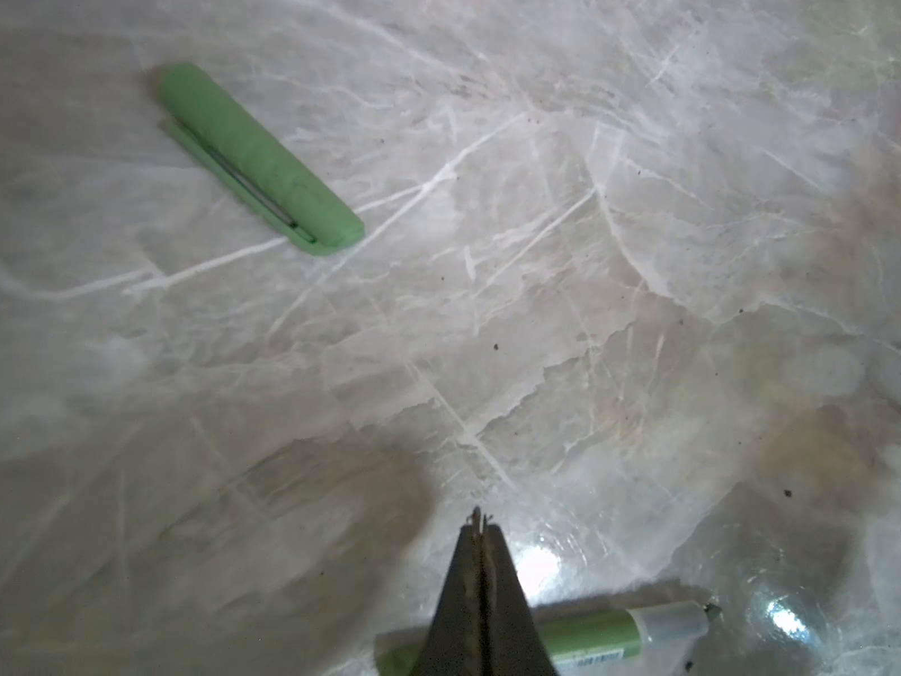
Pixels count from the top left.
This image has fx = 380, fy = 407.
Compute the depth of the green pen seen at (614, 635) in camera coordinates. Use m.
About 0.119 m from the camera.
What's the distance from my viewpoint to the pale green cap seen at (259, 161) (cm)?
10.1 cm or so.
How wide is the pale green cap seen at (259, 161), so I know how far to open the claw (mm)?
I'd put it at 19 mm.
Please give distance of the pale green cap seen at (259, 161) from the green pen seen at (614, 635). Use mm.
approx 167 mm
